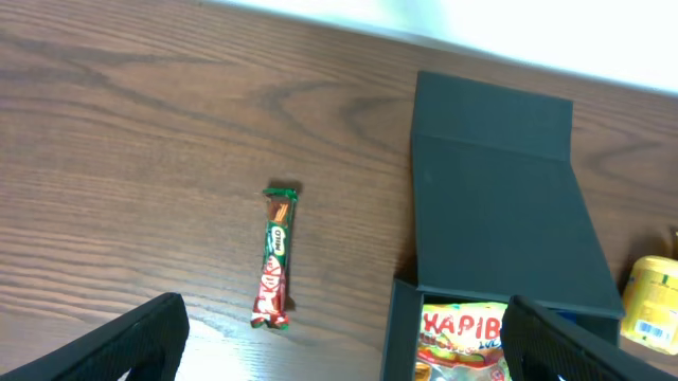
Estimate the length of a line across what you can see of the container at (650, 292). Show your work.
True size ~ 9.5 cm
Opposite edges: (649, 256), (649, 346)
Size in pixels = 346 - 256 = 90 px
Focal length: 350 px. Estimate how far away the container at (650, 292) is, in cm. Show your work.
Depth = focal length * true size / size in pixels = 350 * 9.5 / 90 = 36.9 cm
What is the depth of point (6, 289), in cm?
33.1
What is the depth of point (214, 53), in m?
0.38
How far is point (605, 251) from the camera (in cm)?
40.9
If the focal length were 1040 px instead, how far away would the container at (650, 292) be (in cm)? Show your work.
Depth = focal length * true size / size in pixels = 1040 * 9.5 / 90 = 109.8 cm
